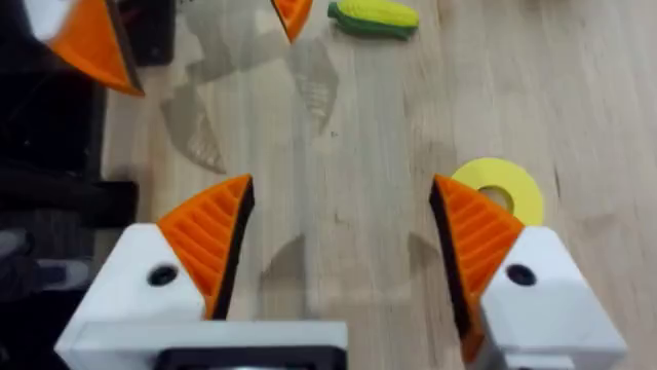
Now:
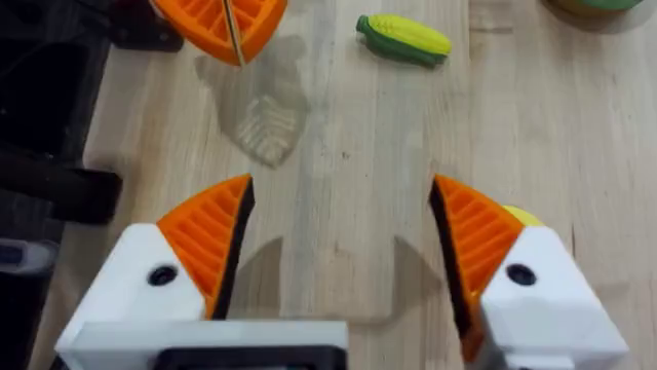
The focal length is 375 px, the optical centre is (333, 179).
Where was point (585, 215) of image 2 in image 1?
[566, 156]
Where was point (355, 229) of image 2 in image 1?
[352, 200]
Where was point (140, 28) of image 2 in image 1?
[131, 47]
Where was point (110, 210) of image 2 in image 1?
[131, 215]
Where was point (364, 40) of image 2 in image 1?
[338, 25]
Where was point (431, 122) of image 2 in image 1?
[410, 92]
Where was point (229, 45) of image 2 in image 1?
moved
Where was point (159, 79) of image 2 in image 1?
[157, 92]
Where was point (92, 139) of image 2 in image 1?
[107, 155]
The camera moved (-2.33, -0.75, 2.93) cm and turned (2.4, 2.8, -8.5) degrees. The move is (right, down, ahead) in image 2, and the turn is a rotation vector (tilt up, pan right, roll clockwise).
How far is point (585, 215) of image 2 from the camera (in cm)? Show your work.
Match in image 1: (566, 156)
Lens distortion: small
With the camera's turn undone = (566, 156) rotated by (-2.4, -2.8, 8.5) degrees = (541, 204)
Parallax in x = 541 - 585 = -44 px
Pixels from centre = 541 - 333 = 208 px
Depth = (focal length · move right - pixels from centre · move ahead) / parallax = (375 · (-2.33) - 208 · 2.93) / (-44) = (-873.75 - 609.44) / (-44) = -1483.19 / (-44) = 33.7 cm
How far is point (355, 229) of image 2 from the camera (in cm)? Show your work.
Match in image 1: (352, 200)
Lens distortion: small
With the camera's turn undone = (352, 200) rotated by (-2.4, -2.8, 8.5) degrees = (329, 217)
Parallax in x = 329 - 355 = -26 px
Pixels from centre = 329 - 333 = -4 px
Depth = (focal length · move right - pixels from centre · move ahead) / parallax = (375 · (-2.33) - (-4) · 2.93) / (-26) = (-873.75 - (-11.72)) / (-26) = -862.03 / (-26) = 33.2 cm
